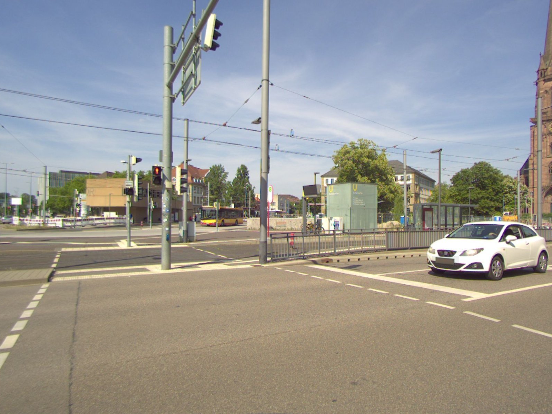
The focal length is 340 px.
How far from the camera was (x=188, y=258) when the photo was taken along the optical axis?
12.2 metres

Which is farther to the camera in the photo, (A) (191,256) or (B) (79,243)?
(B) (79,243)

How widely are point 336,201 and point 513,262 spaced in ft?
66.4

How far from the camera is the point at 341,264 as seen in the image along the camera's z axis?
10676 millimetres

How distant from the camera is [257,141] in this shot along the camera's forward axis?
11.2 meters

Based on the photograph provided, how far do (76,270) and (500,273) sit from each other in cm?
1128

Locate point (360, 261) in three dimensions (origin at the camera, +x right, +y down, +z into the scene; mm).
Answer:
(2844, 1771, 11430)

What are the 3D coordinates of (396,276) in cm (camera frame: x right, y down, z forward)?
(295, 162, 824)

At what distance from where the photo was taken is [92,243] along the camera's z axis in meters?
17.5

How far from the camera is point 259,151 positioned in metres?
11.5

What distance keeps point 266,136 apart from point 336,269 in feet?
16.6

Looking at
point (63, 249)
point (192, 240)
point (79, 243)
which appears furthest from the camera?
point (192, 240)

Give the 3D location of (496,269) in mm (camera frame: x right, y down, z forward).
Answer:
(5448, 1486, 8305)

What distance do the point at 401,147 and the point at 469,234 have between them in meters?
23.5

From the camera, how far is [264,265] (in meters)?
10.2

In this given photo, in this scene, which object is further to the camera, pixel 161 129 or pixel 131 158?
pixel 131 158

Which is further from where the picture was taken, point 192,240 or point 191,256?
point 192,240

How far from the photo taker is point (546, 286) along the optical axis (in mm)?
6876

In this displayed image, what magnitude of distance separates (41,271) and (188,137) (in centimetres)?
1360

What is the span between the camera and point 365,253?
1312 cm

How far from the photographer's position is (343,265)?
1048cm

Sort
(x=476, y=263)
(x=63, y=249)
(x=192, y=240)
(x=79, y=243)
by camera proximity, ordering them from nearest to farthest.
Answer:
(x=476, y=263)
(x=63, y=249)
(x=79, y=243)
(x=192, y=240)

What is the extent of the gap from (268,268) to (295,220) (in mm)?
29444
